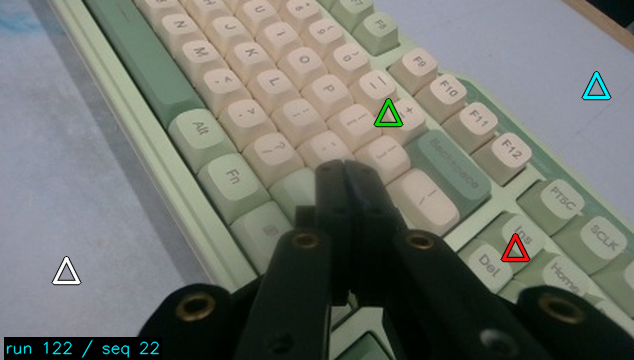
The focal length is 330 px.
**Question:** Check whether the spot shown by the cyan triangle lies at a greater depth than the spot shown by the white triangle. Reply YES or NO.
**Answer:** YES

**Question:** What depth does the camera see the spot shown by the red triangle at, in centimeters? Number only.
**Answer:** 12.0

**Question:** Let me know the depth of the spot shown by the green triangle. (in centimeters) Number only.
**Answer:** 14.0

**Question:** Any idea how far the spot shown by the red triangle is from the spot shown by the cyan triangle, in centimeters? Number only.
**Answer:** 21.8

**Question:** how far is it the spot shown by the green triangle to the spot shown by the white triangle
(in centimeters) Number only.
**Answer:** 13.4

